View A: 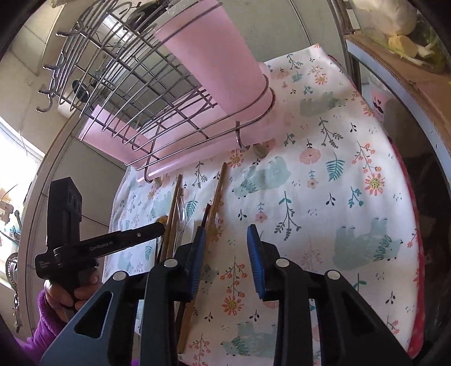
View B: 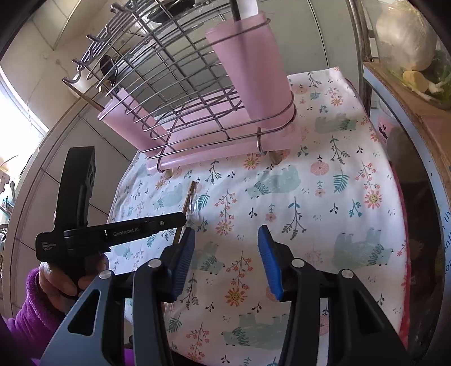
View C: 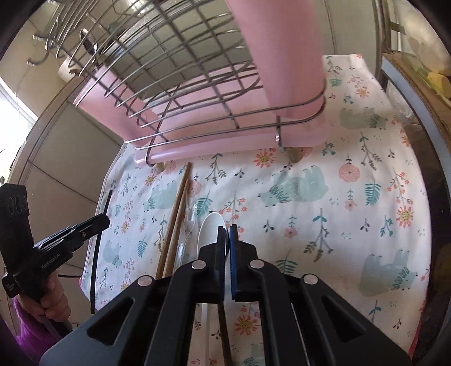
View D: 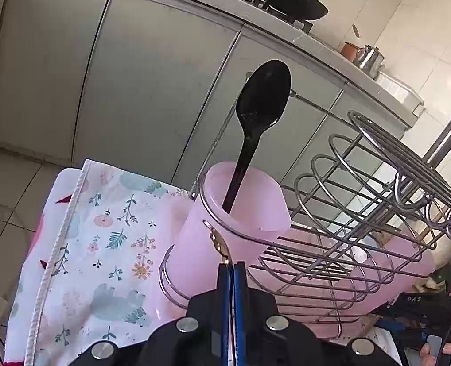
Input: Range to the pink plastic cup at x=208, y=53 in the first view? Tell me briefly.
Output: 10.5cm or so.
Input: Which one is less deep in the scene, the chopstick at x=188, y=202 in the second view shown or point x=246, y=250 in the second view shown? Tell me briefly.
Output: Going with point x=246, y=250 in the second view shown.
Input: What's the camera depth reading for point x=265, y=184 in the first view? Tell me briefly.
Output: About 18.0cm from the camera.
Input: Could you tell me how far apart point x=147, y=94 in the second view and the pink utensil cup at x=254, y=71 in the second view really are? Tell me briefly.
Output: Around 107.7cm.
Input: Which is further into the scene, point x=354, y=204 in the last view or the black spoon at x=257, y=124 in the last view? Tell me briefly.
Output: point x=354, y=204 in the last view
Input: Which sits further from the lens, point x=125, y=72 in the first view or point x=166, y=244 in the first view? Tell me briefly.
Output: Point x=125, y=72 in the first view.
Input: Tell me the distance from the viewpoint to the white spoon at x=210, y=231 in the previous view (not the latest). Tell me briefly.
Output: I'd estimate 16.7cm.
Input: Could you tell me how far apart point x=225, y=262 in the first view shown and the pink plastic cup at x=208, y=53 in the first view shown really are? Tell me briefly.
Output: ~19.2cm
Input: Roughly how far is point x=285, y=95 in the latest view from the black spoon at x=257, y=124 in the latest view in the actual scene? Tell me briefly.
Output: approx 2.8cm
